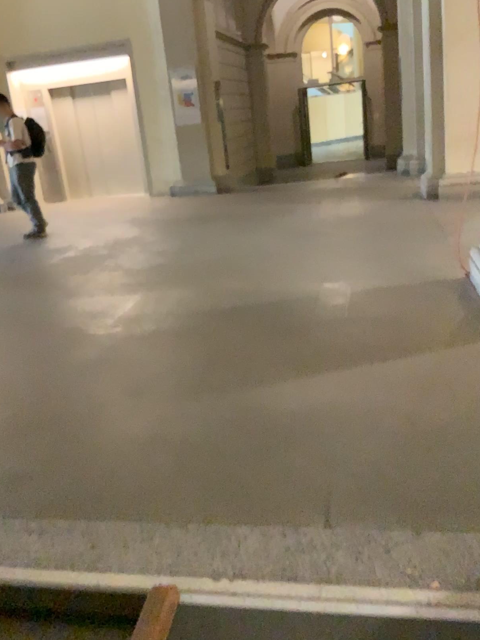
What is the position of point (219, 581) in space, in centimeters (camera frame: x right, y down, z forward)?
(-6, 74, 182)

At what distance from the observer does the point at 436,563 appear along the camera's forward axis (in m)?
1.81

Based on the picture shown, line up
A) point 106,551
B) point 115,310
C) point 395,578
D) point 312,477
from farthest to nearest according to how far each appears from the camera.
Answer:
point 115,310
point 312,477
point 106,551
point 395,578

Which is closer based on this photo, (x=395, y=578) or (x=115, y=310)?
(x=395, y=578)

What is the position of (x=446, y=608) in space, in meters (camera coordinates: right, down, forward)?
(0.52, 0.73, 1.65)

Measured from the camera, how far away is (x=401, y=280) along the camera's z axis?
14.8 feet

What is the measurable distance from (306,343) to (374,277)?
51.6 inches

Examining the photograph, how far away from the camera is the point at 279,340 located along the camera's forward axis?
366 cm

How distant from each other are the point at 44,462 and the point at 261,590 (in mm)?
1203

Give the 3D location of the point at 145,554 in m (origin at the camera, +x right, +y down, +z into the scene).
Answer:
(-0.29, 0.72, 1.98)

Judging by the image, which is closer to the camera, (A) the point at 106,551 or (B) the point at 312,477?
(A) the point at 106,551

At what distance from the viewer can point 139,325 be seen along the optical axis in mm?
4211

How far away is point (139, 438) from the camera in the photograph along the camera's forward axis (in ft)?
8.90

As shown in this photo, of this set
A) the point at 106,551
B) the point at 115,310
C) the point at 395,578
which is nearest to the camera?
the point at 395,578

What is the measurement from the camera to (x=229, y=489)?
227 cm

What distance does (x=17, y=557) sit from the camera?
2023 mm

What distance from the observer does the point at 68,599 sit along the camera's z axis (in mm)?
1955

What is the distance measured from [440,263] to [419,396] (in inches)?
89.6

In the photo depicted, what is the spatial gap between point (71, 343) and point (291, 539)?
2.42 m

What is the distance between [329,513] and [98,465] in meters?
0.96

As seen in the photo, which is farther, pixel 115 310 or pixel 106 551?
pixel 115 310

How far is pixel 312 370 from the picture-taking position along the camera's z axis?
3.21 meters

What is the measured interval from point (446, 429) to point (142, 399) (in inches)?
55.2
